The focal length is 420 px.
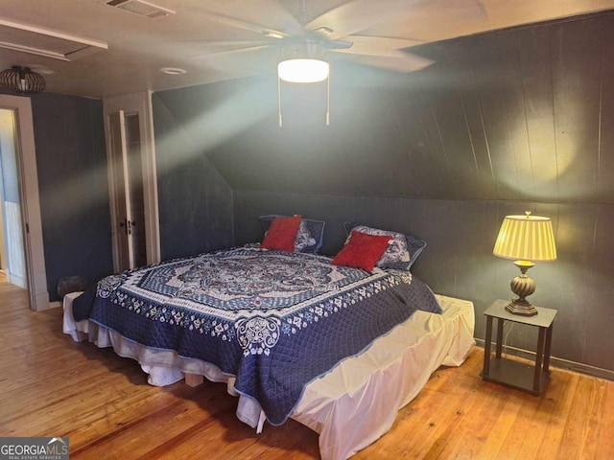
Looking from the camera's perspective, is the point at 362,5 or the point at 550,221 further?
the point at 550,221

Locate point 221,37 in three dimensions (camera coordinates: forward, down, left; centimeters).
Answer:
(240, -110, 49)

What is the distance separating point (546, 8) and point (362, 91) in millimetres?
1291

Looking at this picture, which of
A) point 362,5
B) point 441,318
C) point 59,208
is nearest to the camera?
point 362,5

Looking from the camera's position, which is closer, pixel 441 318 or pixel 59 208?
pixel 441 318

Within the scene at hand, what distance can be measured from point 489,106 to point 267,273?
76.9 inches

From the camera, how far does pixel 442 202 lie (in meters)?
3.55

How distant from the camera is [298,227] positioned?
423cm

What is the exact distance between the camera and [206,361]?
8.04 feet

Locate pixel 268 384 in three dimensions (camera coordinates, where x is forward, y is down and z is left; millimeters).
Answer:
(2135, 786, 197)

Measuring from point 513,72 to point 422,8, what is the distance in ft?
2.66

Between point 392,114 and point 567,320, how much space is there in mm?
1947

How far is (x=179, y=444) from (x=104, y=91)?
341 cm

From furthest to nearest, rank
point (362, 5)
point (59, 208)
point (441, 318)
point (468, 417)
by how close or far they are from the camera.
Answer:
point (59, 208), point (441, 318), point (468, 417), point (362, 5)

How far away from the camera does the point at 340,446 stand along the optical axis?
2.01 metres

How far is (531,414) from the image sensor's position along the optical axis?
97.5 inches

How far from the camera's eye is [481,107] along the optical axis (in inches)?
106

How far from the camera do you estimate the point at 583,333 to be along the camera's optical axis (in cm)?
296

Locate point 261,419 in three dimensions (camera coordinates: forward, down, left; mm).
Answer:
(2227, 1003, 241)

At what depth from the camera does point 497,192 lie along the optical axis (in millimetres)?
3186

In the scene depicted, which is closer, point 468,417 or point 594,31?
point 594,31

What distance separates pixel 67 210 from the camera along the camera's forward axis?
4.45m

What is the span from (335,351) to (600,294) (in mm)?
1921
